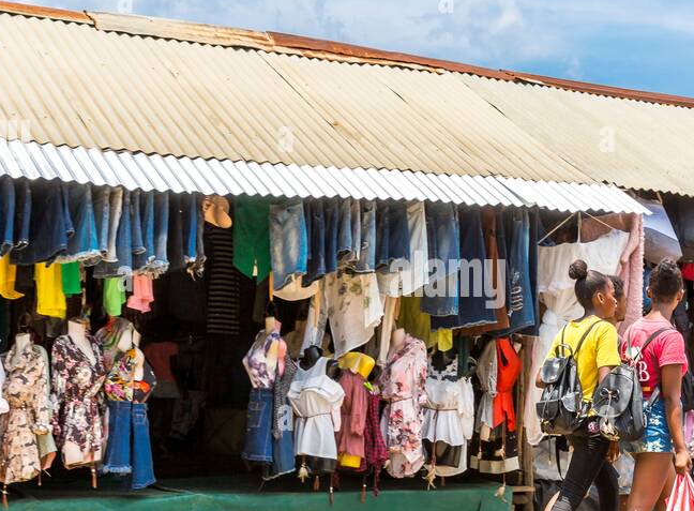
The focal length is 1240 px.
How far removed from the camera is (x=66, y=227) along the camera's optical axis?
7.46 metres

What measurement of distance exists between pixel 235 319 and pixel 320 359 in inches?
81.2

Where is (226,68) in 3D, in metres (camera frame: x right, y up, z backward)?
(-0.91, 1.43, -9.71)

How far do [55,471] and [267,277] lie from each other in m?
2.07

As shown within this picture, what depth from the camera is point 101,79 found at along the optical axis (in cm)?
877

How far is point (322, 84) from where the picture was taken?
989 cm

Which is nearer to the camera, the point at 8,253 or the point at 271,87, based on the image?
the point at 8,253

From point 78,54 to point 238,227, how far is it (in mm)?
1899

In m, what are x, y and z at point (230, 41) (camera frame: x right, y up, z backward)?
(-0.93, 1.72, -10.28)

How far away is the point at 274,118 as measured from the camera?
29.1 ft

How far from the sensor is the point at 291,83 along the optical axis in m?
9.74

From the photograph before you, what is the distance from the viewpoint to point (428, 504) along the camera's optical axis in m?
8.87

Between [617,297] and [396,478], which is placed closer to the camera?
[617,297]

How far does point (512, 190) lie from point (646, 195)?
1894 mm

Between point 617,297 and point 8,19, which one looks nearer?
point 617,297

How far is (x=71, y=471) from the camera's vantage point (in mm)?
8742

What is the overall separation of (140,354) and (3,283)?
99cm

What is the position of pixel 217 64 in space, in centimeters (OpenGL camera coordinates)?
(-98, 145, -974)

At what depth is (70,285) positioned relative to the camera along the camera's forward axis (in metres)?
7.83

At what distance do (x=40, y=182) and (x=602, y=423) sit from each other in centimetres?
359

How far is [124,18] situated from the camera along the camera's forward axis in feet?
33.2
